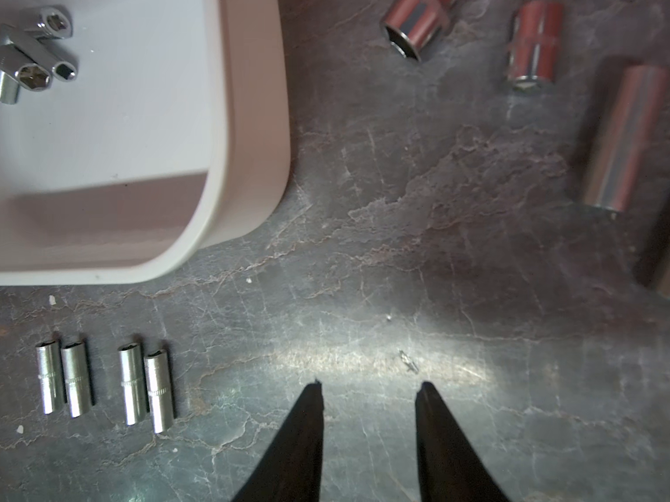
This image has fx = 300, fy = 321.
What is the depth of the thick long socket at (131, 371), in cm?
18.6
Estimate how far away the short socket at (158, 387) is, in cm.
18.2
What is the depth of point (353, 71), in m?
0.143
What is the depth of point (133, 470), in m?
0.209
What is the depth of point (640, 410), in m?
0.124
